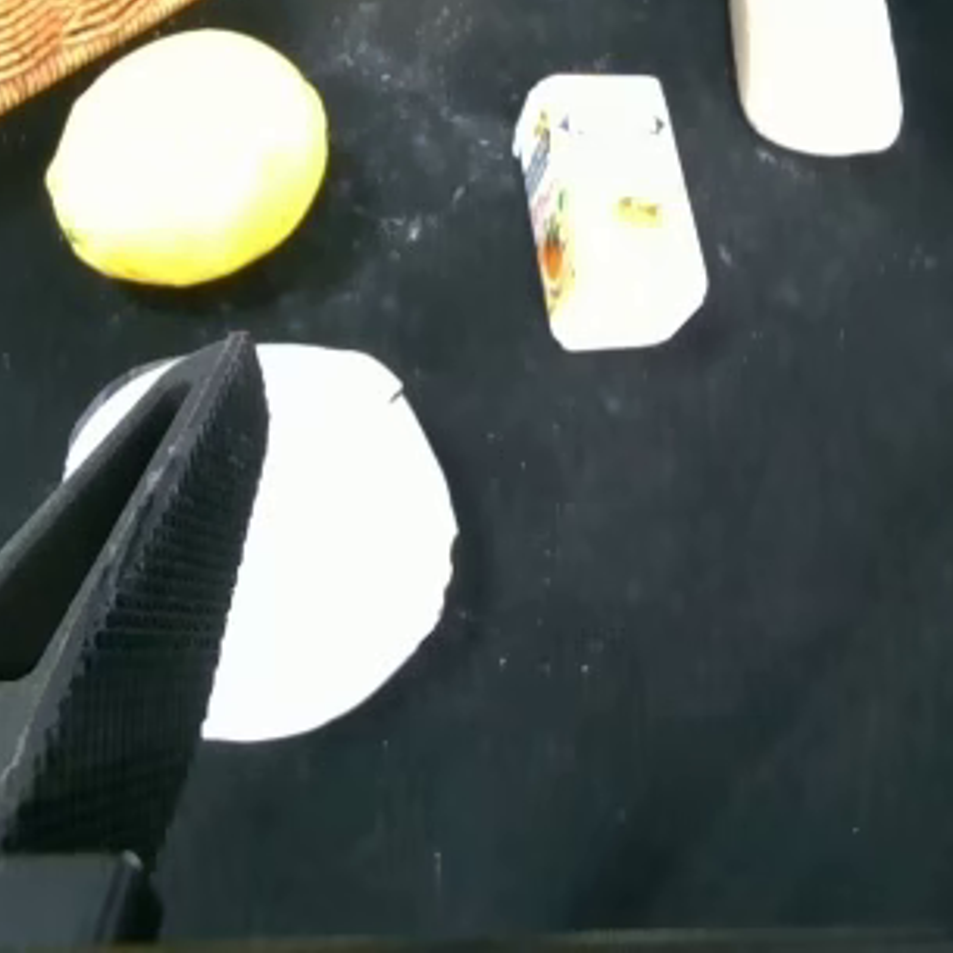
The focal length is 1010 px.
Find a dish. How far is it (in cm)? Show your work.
Position in the image: (326, 579)
Edges: (315, 728), (368, 357)
Span in pixels = sqrt((368 - 315)^2 + (728 - 357)^2) = 375 px
Physical span: about 10.2 cm
Depth = focal length * physical span / span in pixels = 1010 * 10.2 / 375 = 27.5 cm
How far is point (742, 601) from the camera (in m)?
0.32
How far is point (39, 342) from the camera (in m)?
0.29
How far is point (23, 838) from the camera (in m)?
0.07
